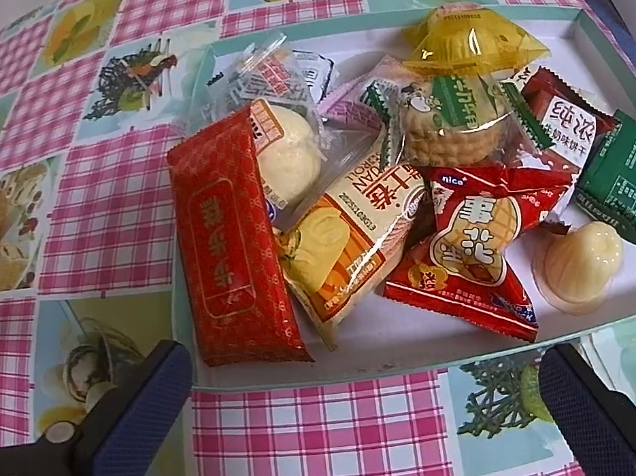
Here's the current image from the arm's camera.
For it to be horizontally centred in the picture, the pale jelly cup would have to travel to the left.
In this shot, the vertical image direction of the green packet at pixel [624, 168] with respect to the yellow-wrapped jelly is down.
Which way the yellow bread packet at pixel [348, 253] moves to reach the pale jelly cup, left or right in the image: right.
